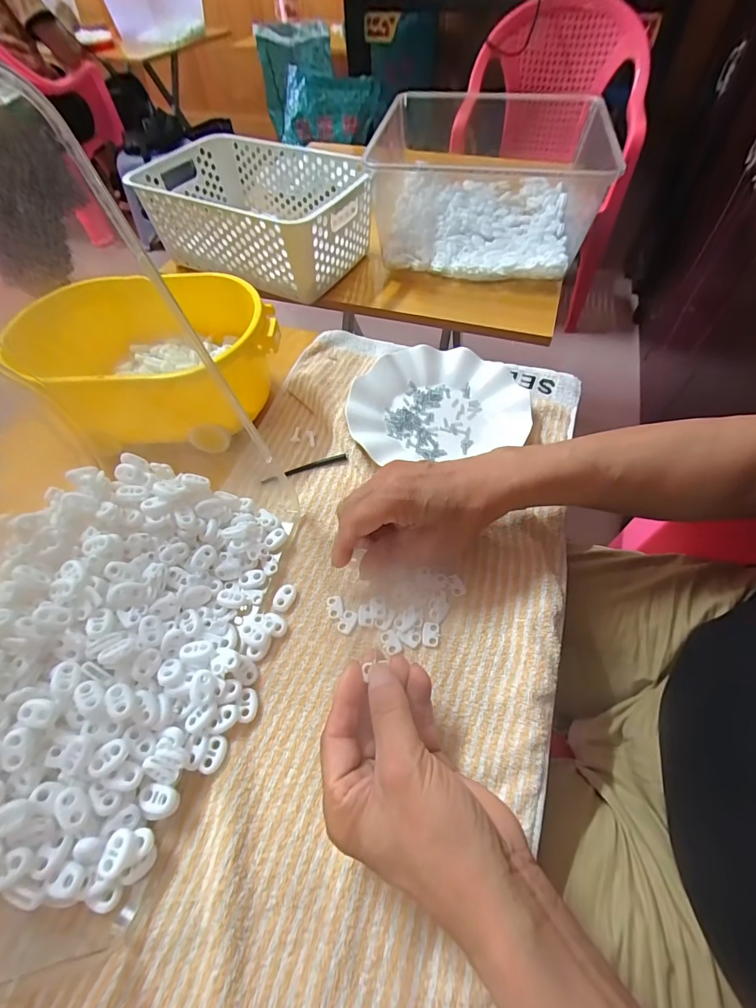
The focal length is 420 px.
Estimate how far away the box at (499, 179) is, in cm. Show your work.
Endpoints: (363, 166), (624, 166)
Physical span ≈ 39.0 cm
Apparent span = 624 − 363 = 261 px
Distance = focal length × physical span / apparent span = 420 × 39.0 / 261 = 62.8 cm
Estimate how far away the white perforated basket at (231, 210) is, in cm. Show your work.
Endpoints: (125, 188), (370, 230)
Physical span ≈ 36.6 cm
Apparent span = √((370 − 125)² + (230 − 188)²) = 249 px
Distance = focal length × physical span / apparent span = 420 × 36.6 / 249 = 61.7 cm
